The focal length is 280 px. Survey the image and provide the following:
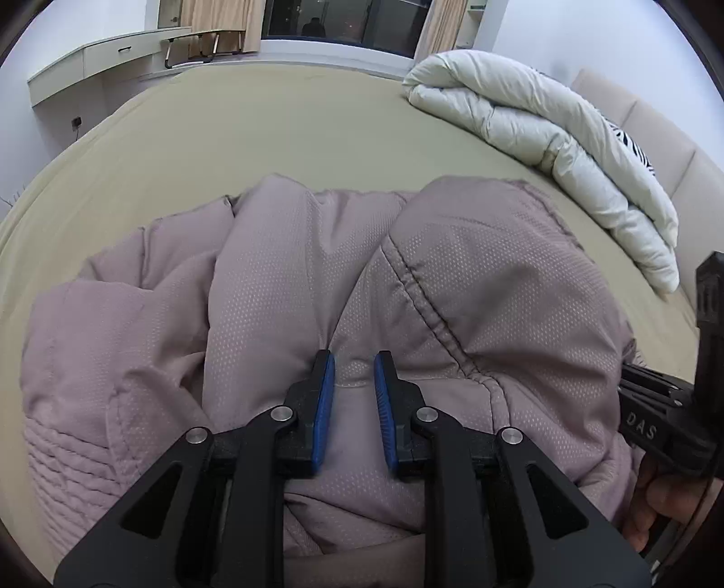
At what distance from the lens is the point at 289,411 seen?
0.078m

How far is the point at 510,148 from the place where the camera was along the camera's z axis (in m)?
0.576

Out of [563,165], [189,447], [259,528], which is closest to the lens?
[259,528]

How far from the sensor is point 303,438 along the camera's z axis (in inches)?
2.83

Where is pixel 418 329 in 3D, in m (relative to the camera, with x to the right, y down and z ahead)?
(0.028, 0.014, 0.124)

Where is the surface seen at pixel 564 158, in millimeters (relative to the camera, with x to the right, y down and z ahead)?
(525, -356, 498)

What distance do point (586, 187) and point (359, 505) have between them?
2.586 feet

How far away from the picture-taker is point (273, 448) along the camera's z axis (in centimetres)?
6.4

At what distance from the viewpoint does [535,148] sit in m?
0.535

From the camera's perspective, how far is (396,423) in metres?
0.077

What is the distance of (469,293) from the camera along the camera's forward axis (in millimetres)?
115

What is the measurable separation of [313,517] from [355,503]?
0.59 inches

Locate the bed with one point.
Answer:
[271,118]

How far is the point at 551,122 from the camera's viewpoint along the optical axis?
1.568ft

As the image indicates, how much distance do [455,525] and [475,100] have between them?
0.844 m

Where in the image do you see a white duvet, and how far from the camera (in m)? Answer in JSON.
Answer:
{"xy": [543, 121], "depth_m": 0.487}

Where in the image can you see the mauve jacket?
(281, 289)

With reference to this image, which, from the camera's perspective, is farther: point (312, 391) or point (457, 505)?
point (312, 391)

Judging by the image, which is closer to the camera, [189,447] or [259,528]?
[259,528]
